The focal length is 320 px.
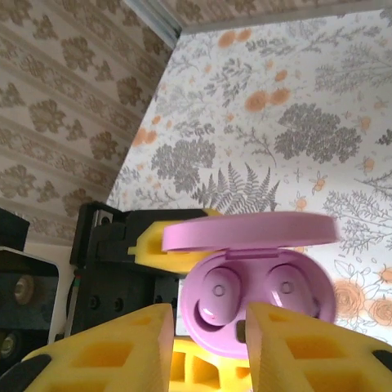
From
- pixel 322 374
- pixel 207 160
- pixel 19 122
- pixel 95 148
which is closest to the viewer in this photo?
pixel 322 374

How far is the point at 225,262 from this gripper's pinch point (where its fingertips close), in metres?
0.034

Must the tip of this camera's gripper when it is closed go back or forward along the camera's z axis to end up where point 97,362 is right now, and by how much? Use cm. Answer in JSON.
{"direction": "back", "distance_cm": 2.1}

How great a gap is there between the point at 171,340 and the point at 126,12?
30.11 inches

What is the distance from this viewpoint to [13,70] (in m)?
0.578

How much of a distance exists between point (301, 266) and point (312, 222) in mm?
32

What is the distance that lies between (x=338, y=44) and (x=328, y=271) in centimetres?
33.2

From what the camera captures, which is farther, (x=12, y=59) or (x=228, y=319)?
(x=12, y=59)

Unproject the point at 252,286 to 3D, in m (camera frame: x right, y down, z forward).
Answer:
(0.022, 0.035, 0.120)

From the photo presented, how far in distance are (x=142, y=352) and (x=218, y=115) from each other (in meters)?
0.535

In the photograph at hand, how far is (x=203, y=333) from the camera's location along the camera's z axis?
121mm

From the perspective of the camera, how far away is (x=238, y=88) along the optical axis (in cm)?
55.9

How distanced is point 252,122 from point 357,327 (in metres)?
0.327

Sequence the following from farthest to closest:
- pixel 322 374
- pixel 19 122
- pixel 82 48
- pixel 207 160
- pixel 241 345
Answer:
pixel 82 48
pixel 19 122
pixel 207 160
pixel 241 345
pixel 322 374

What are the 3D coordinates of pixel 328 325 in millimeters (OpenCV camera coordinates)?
(31, 30, 73)

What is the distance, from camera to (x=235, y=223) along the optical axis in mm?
93

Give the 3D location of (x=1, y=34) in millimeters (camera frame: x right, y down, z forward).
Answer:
(-335, -279, 553)

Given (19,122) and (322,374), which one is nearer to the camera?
(322,374)

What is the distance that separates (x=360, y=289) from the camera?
1.138ft

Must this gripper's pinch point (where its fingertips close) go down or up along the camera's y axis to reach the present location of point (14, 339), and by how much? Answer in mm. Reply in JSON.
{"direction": "down", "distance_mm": 24}

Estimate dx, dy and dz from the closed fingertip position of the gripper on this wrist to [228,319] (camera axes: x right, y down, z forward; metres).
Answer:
(0.008, 0.010, 0.023)

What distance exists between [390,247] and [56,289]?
0.339 m

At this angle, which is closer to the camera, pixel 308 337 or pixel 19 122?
pixel 308 337

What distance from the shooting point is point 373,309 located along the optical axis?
1.094 feet

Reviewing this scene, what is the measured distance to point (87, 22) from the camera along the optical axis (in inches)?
25.43

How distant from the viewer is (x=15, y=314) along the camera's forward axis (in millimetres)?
136

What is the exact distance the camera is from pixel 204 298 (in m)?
0.120
